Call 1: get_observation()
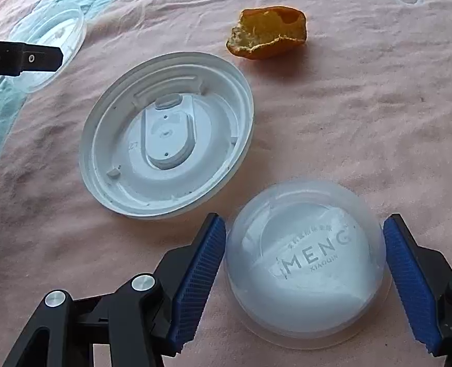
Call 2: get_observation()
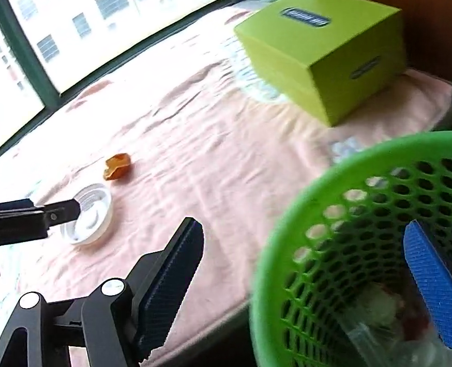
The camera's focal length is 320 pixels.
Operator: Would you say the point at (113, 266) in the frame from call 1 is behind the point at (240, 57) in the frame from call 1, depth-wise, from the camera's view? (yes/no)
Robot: No.
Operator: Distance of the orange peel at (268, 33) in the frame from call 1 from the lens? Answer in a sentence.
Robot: The distance between the lens and the orange peel at (268, 33) in the frame from call 1 is 0.170 meters.
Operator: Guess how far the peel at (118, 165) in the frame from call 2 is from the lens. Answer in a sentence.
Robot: Seen from the camera, the peel at (118, 165) in the frame from call 2 lies at a depth of 0.443 meters.
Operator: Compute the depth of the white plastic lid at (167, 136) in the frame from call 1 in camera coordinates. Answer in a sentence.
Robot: The camera sees the white plastic lid at (167, 136) in the frame from call 1 at a depth of 0.164 meters.
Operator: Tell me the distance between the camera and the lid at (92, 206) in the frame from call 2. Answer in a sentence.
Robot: Measured from the camera, the lid at (92, 206) in the frame from call 2 is 0.425 meters away.
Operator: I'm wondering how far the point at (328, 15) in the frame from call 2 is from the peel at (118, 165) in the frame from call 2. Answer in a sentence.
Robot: From the peel at (118, 165) in the frame from call 2 to the point at (328, 15) in the frame from call 2 it is 0.346 meters.
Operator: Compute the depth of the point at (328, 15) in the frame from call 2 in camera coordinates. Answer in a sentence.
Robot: The distance between the lens and the point at (328, 15) in the frame from call 2 is 0.330 meters.
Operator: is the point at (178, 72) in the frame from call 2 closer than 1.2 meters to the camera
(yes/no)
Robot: Yes.
